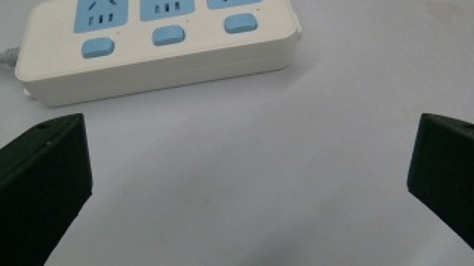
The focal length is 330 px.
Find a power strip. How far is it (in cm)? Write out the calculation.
Pixel: (206, 26)
Edges: (19, 58), (293, 12)
Span in pixels = √((293 − 19)² + (58 − 12)²) = 278 px
True span ≈ 16.4 cm
Depth = focal length × true span / span in pixels = 330 × 16.4 / 278 = 19.5 cm
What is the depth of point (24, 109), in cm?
20.9
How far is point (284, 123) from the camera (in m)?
0.185
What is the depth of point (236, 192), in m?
0.167
